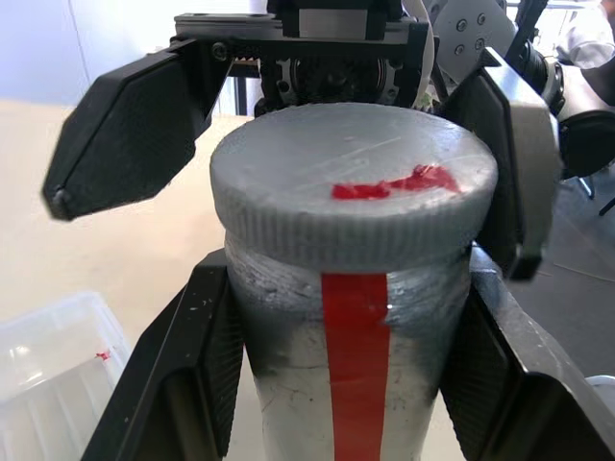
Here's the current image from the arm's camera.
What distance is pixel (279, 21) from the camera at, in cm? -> The camera is 10.7 centimeters from pixel (279, 21).
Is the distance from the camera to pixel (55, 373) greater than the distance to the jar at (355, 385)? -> Yes
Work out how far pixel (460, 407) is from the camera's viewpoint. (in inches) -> Looks like 2.8 inches.
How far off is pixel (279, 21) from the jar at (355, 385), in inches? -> Best guess: 3.9 inches.
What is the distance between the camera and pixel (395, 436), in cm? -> 7.6 centimeters from the camera.
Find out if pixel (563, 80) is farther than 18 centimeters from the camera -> Yes
